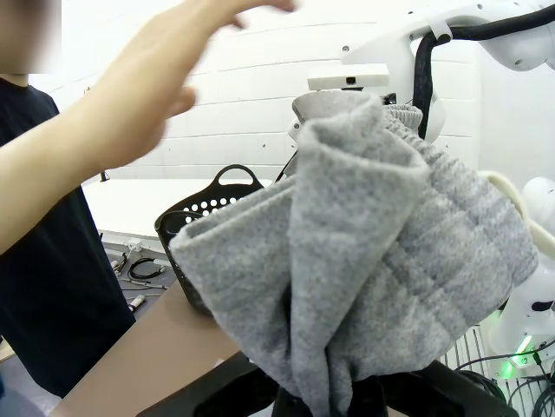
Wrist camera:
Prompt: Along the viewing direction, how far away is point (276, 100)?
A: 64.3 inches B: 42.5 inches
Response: A

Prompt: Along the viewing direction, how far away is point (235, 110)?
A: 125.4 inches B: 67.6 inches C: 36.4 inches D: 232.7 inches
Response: B

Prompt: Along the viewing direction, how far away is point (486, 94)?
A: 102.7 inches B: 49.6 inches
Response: B

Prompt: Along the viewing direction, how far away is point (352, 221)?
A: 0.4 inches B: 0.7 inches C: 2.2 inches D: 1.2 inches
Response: C

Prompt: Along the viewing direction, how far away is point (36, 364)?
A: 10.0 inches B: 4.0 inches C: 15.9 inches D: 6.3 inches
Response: C

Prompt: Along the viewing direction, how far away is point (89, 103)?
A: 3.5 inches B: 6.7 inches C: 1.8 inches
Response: B

